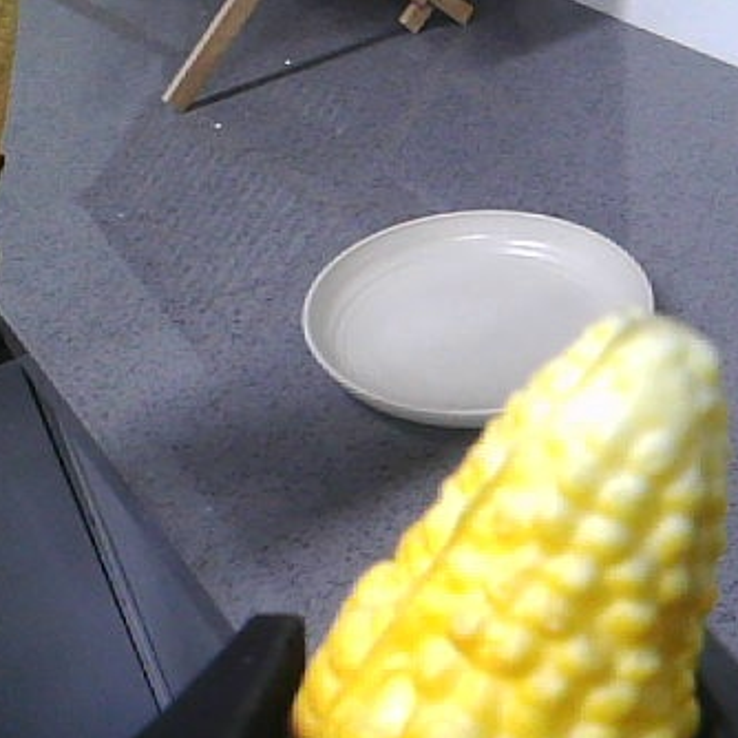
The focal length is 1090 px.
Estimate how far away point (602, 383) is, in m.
0.088
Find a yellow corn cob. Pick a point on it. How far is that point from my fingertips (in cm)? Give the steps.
Where the fingertips would meet: pixel (481, 693), depth ≈ 12.0 cm
Yellow corn cob: pixel (496, 712), depth ≈ 8.3 cm
Forward = object depth − fingertip depth = 8.3 − 12.0 = -3.7 cm
Right of the fingertips ≈ 0.1 cm
Down from the fingertips ≈ -0.8 cm
Distance = √(forward² + right² + down²) = √((-3.7)² + 0.1² + (-0.8)²) = 3.8 cm
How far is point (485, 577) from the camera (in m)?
0.086
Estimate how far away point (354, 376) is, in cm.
62.7
